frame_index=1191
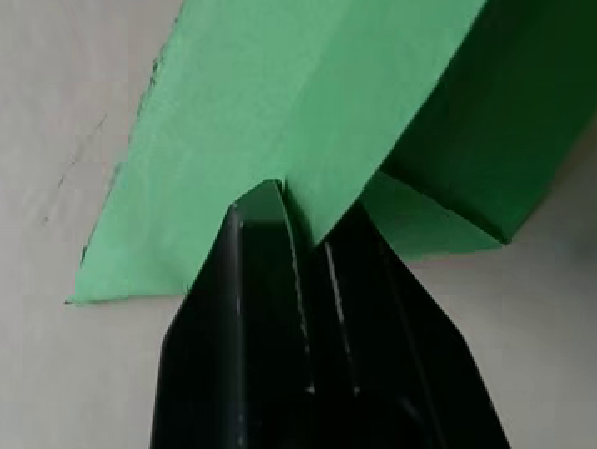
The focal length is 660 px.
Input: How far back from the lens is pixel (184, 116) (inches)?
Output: 5.3 in.
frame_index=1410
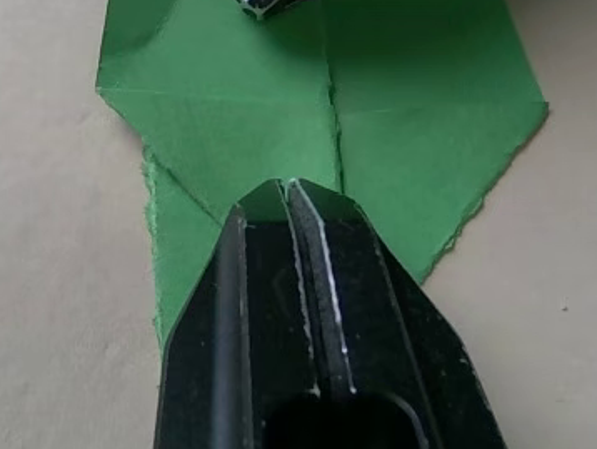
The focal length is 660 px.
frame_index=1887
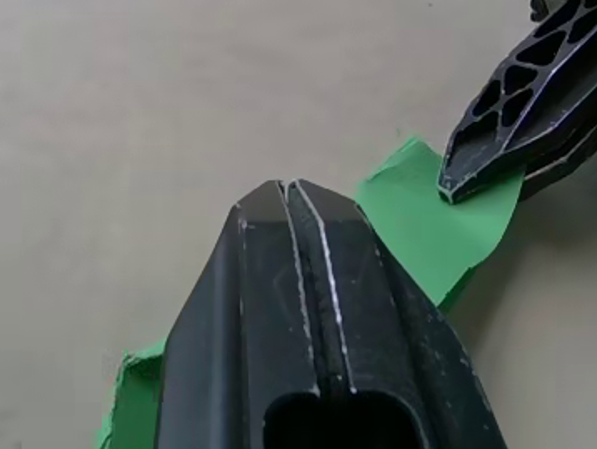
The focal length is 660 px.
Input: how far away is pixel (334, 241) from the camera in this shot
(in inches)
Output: 2.9 in.
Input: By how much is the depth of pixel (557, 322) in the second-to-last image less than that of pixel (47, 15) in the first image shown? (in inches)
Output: 2.3 in.
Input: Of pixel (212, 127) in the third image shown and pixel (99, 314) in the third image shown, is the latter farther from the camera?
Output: No.
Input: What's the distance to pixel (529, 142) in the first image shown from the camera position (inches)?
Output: 4.2 in.
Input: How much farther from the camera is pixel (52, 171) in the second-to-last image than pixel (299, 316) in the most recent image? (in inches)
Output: 1.4 in.
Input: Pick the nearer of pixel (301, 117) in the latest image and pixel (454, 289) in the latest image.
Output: Pixel (454, 289) in the latest image.
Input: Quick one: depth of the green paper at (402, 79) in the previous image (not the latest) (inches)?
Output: 4.5 in.
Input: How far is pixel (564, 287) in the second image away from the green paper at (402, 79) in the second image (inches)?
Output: 1.7 in.
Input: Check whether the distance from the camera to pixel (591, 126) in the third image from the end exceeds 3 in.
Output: Yes.
